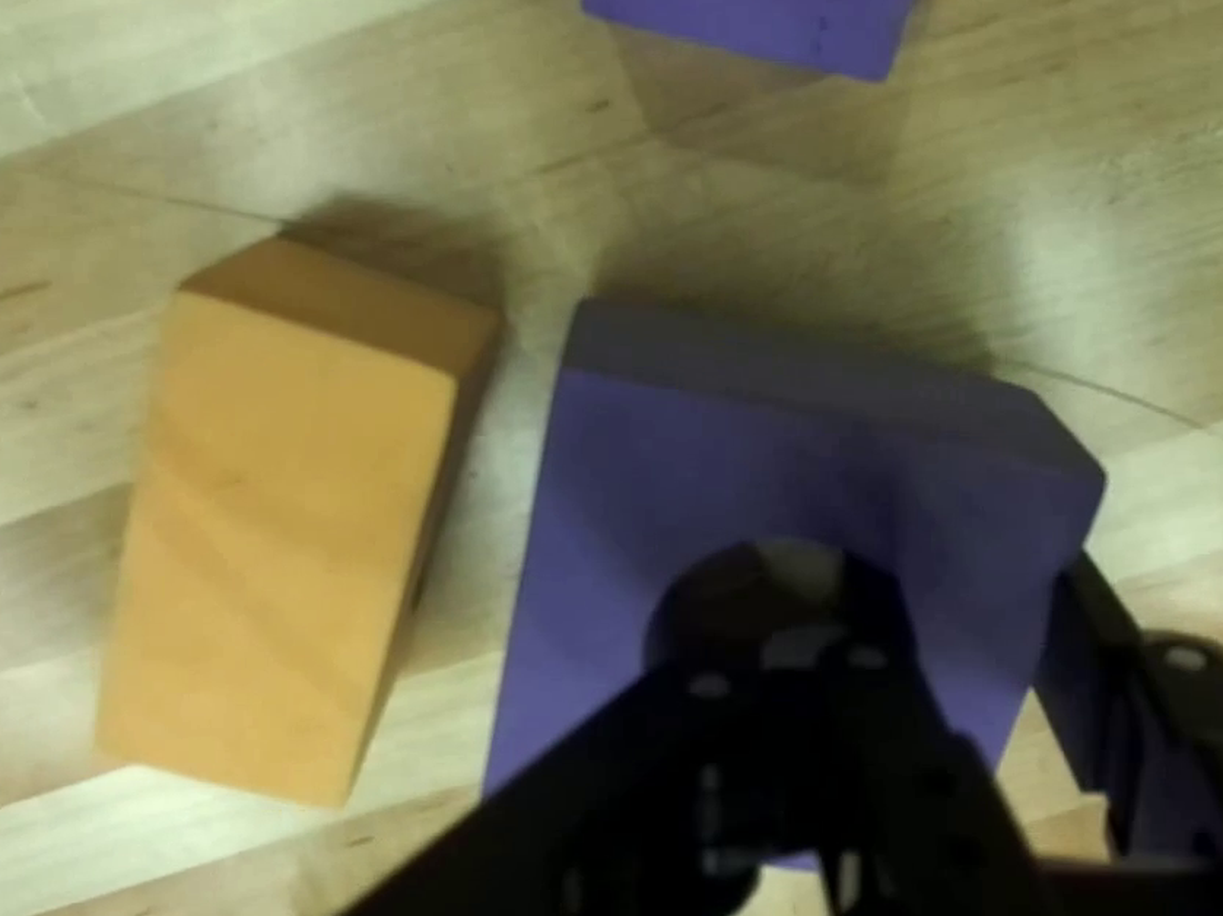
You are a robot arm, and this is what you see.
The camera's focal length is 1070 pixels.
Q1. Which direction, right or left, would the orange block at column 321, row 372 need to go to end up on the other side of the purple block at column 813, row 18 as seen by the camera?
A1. Right.

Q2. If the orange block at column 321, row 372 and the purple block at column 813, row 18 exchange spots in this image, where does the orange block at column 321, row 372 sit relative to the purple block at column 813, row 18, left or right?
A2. Right.

